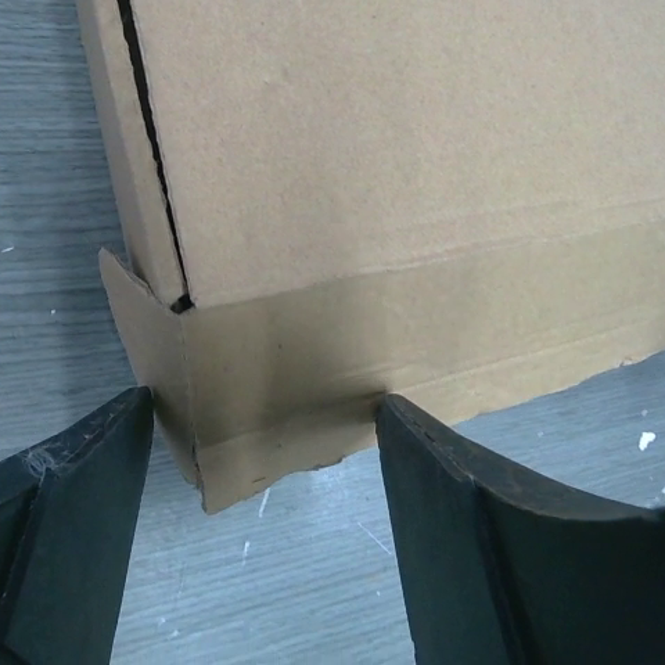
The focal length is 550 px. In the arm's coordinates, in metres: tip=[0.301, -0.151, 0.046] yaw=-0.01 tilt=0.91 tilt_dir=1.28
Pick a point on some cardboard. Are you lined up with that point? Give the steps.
Cardboard: pixel (435, 201)
Spot straight below the gripper: (259, 396)
Gap right in the picture ≈ 0.034 m
Gap up in the picture ≈ 0.049 m
Picture right, in the arm's axes = (cos(yaw), sin(yaw)) = (cos(-0.01), sin(-0.01)) = (1.000, -0.010)
Picture up, in the arm's axes = (-sin(yaw), cos(yaw)) = (0.010, 1.000)
Move = gap right × picture right + gap up × picture up = 0.034 × (1.000, -0.010) + 0.049 × (0.010, 1.000) = (0.034, 0.049) m
Target = tip + move = (0.301, -0.151) + (0.034, 0.049) = (0.335, -0.102) m
Length of the move = √(0.034² + 0.049²) = 0.060 m
Lined up (within 0.02 m)? 0.060 ≥ 0.02, so no
